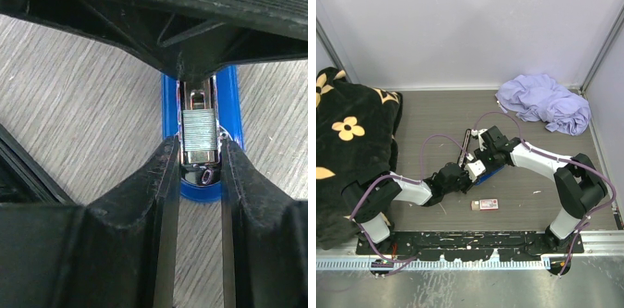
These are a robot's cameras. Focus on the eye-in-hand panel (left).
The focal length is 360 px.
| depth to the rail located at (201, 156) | 14 cm |
